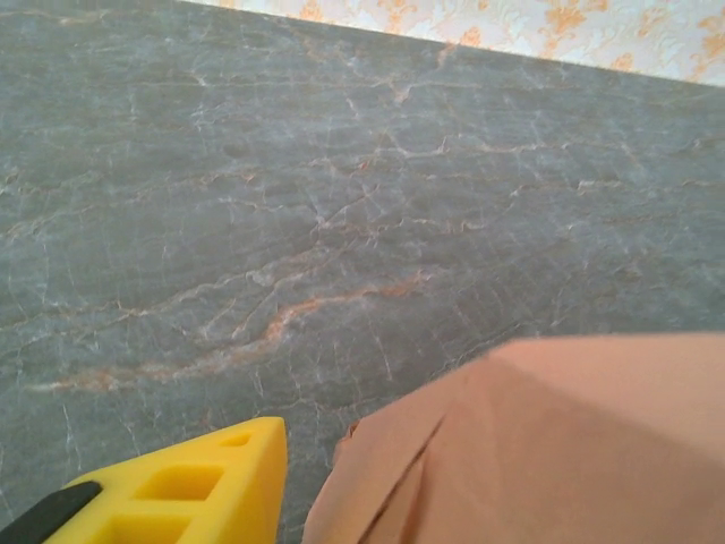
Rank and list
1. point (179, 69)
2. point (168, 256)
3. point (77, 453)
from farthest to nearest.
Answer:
point (179, 69) → point (168, 256) → point (77, 453)

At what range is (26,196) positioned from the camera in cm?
22.7

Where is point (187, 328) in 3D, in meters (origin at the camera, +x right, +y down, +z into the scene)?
(-0.076, 0.025, 0.199)

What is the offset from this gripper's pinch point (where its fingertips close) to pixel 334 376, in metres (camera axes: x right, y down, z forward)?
(-0.011, 0.011, 0.102)

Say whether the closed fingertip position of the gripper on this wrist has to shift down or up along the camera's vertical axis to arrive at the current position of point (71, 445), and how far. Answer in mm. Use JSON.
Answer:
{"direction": "down", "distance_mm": 30}

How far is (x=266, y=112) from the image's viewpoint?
28.9cm

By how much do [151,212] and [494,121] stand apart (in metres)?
0.23

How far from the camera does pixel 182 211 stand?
235 millimetres

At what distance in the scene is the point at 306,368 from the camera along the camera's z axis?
0.20 metres

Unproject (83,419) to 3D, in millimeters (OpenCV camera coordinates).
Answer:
(-107, 57, 172)

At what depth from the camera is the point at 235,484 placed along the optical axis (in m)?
0.06

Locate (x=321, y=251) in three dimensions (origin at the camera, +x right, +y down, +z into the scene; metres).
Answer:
(-0.019, -0.011, 0.232)

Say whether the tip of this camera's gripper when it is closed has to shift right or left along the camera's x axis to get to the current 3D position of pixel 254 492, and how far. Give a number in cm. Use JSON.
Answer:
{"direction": "left", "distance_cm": 1.7}

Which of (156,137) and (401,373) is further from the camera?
(156,137)

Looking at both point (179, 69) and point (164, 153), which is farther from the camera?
point (179, 69)

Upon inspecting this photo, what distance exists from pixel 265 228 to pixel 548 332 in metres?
0.15

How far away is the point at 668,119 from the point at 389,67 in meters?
0.23

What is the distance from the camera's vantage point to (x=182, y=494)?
0.07 metres

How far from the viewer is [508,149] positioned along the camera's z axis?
301 mm

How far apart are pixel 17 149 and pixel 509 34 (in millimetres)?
379

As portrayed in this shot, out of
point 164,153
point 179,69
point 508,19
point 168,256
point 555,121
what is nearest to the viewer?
point 168,256

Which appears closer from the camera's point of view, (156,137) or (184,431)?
(184,431)

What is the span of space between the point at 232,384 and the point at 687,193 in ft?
1.04

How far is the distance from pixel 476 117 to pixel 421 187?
8.9cm

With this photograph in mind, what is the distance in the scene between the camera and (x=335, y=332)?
20.8 cm

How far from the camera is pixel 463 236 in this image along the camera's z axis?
0.25 m

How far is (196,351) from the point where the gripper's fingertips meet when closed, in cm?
12.2
